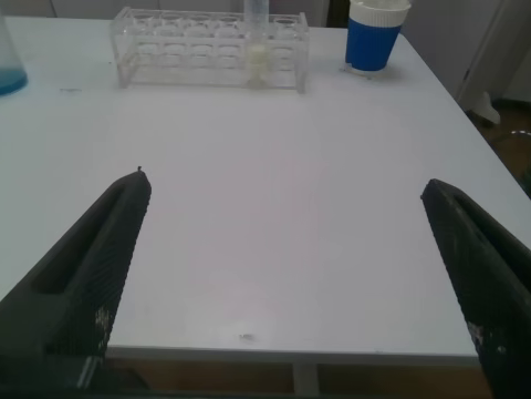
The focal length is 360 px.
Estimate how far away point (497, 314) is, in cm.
8.3
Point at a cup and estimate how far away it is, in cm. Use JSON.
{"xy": [377, 16], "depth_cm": 44.8}
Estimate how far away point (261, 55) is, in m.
0.442
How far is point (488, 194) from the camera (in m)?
0.338
